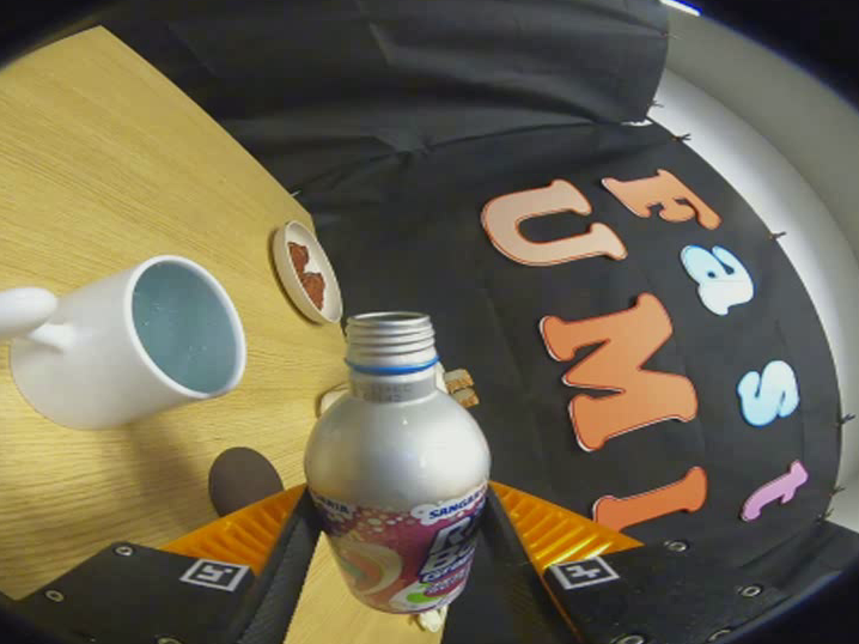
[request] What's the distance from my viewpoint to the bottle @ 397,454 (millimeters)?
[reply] Approximately 108 mm
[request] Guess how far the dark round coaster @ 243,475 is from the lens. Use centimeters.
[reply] Approximately 31.0 cm
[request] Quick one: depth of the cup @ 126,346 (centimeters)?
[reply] Approximately 10.9 cm
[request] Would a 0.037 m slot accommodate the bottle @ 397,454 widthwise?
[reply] No
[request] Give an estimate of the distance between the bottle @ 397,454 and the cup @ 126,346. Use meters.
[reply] Approximately 0.097 m
